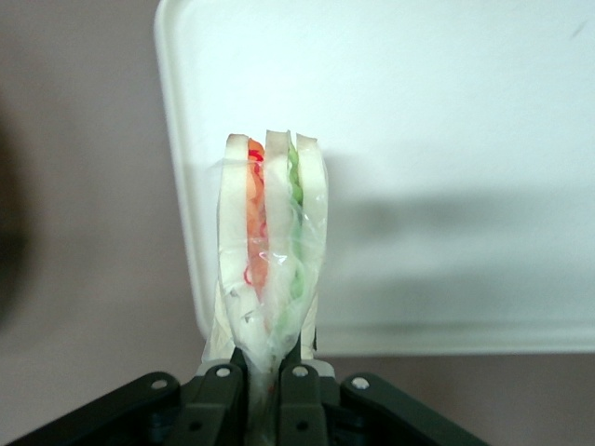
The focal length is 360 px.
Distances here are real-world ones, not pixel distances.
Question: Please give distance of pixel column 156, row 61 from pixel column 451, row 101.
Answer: 202 mm

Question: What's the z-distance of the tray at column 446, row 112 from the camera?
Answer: 237 mm

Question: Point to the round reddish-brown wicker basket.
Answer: I don't see the round reddish-brown wicker basket anywhere in the frame.

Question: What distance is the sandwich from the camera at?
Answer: 127 mm

